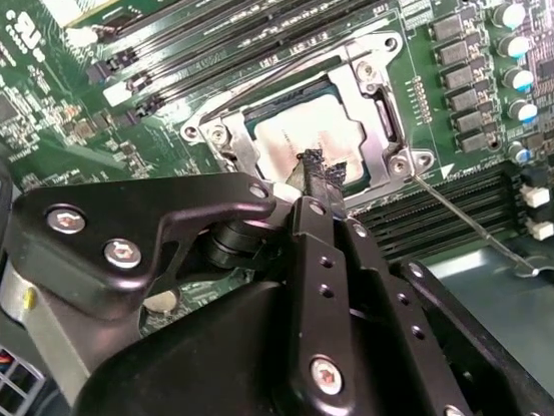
Query: Of point x=268, y=99 and point x=232, y=379, which one is farther from the camera?
Result: point x=268, y=99
Query: I'm wondering how far the cpu cover at x=365, y=79 is from point x=476, y=22.
Result: around 49 millimetres
Query: Find the distance between the cpu cover at x=365, y=79 and the camera.
Result: around 163 millimetres
